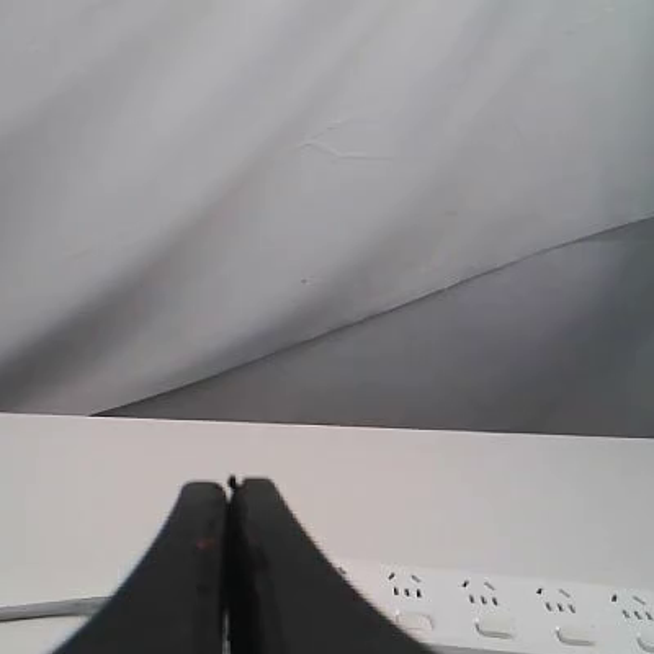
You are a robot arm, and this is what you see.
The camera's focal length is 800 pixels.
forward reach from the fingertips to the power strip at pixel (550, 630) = 10 inches.
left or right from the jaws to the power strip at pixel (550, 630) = Right.
